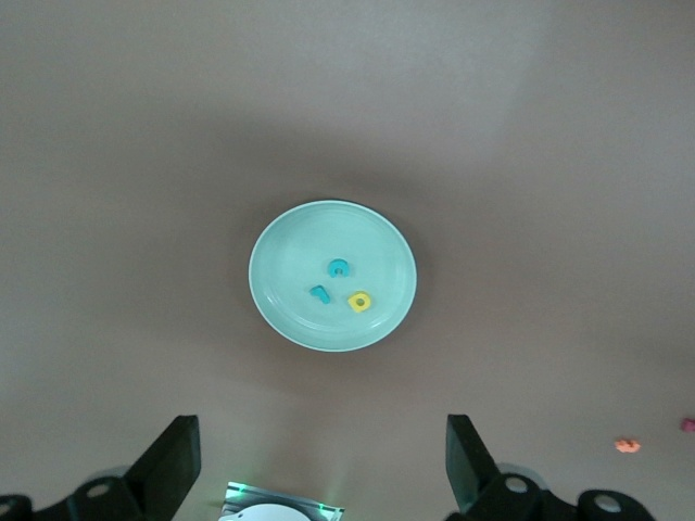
Is the round mint-green plate @ [317, 233] small enough across to fit a 10 cm opening?
[a] No [b] Yes
Answer: [a]
